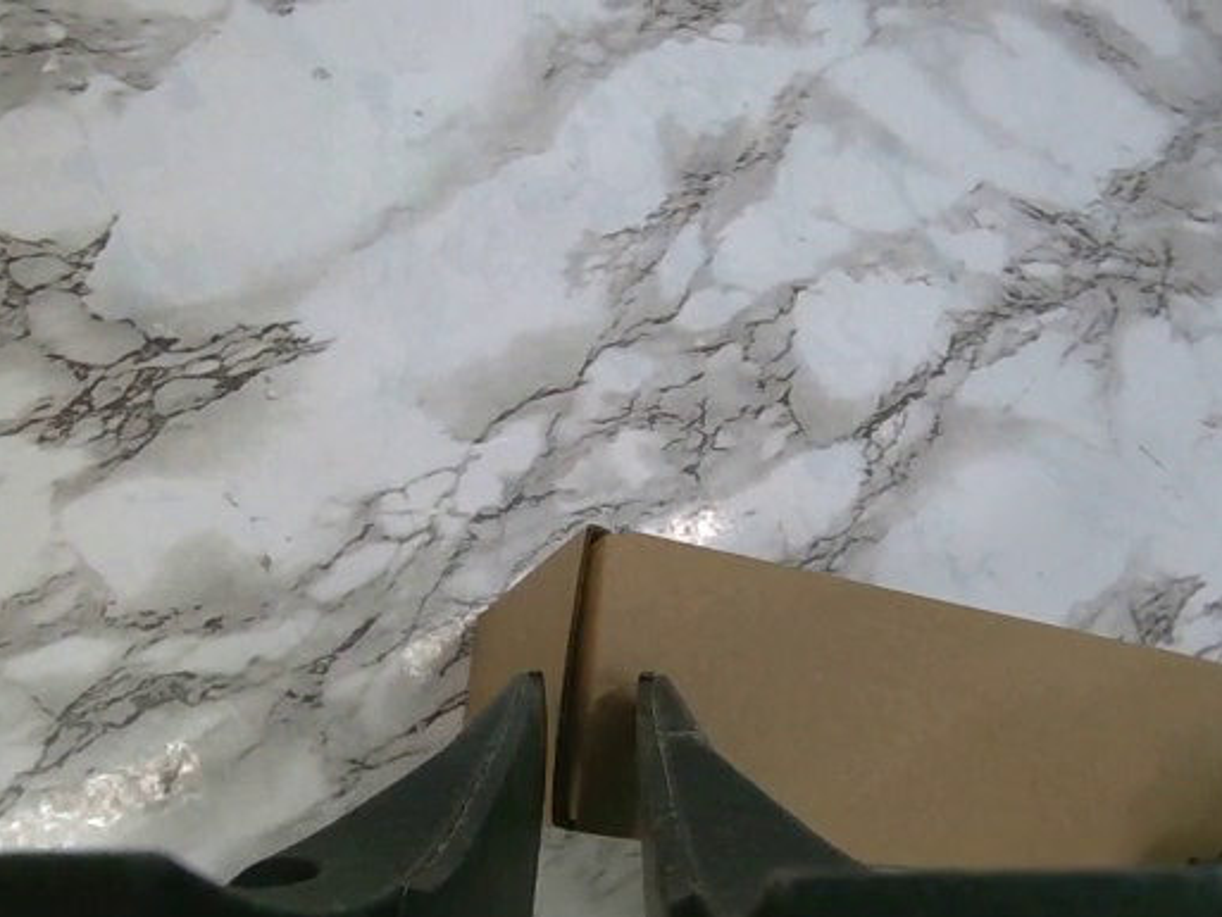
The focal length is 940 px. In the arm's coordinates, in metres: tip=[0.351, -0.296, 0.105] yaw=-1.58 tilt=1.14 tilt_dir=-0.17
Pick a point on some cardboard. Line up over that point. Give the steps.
Cardboard: at (942, 737)
Where the gripper would land: (587, 700)
Error right in the picture ≈ 0.069 m
Error up in the picture ≈ -0.004 m
Picture right, in the arm's axes = (cos(yaw), sin(yaw)) = (cos(-1.58), sin(-1.58)) = (-0.009, -1.000)
Picture up, in the arm's axes = (-sin(yaw), cos(yaw)) = (1.000, -0.009)
Move = error right × picture right + error up × picture up = 0.069 × (-0.009, -1.000) + (-0.004) × (1.000, -0.009) = (-0.005, -0.069) m
Goal = tip + move = (0.351, -0.296) + (-0.005, -0.069) = (0.346, -0.365) m
Length of the move = √((-0.005)² + (-0.069)²) = 0.069 m
Lined up already (within 0.02 m)? 0.069 ≥ 0.02, so no
